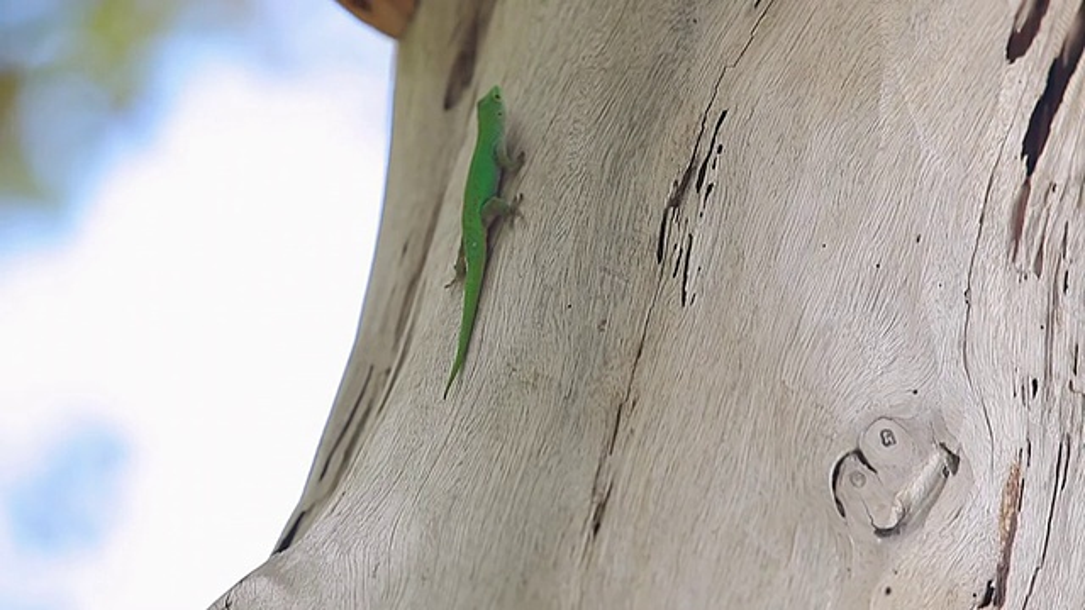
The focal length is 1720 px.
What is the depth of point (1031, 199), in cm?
59.5
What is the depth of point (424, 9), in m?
0.910
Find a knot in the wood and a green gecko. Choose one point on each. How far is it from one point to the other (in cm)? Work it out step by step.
Knot in the wood: pixel (890, 478), depth ≈ 56.0 cm
Green gecko: pixel (482, 210), depth ≈ 71.2 cm
Offset in the image plane ≈ 16.8 cm
Depth offset = 71.2 - 56.0 = 15.2 cm
Distance = √(offset in the image plane² + depth offset²) = √(16.8² + 15.2²) = 22.7 cm
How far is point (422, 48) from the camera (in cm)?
90.8
